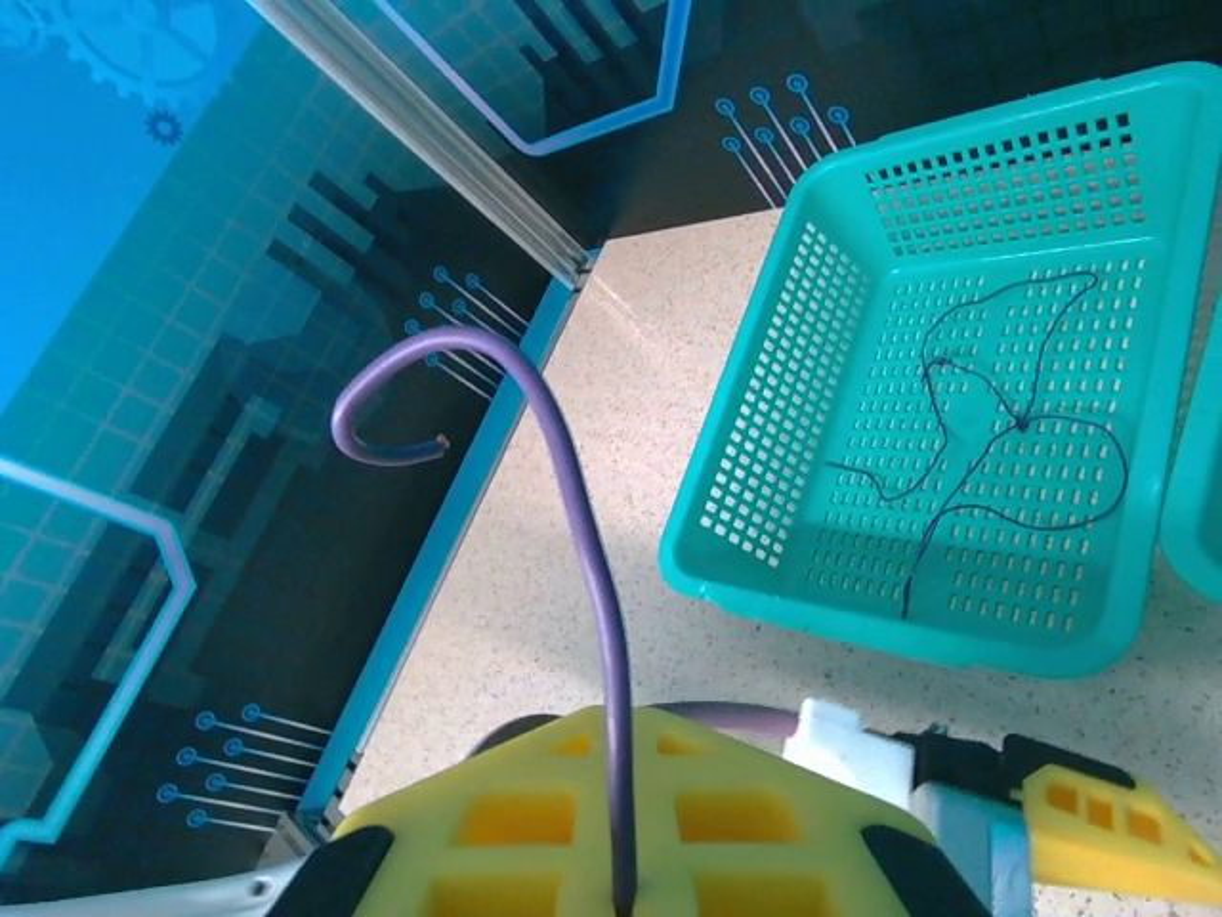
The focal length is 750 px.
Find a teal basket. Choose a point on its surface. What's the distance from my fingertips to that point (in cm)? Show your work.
Where the fingertips would meet: at (625, 744), depth ≈ 9.3 cm
Teal basket: at (1007, 253), depth ≈ 53.2 cm
Forward = object depth - fingertip depth = 53.2 - 9.3 = 43.9 cm
Right of the fingertips ≈ 28.1 cm
Down from the fingertips ≈ -18.8 cm
Total distance = sqrt(forward^2 + right^2 + down^2) = sqrt(43.9^2 + 28.1^2 + (-18.8)^2) = 55.4 cm
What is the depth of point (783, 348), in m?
0.541
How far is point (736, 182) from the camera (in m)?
0.732
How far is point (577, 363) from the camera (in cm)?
83.6
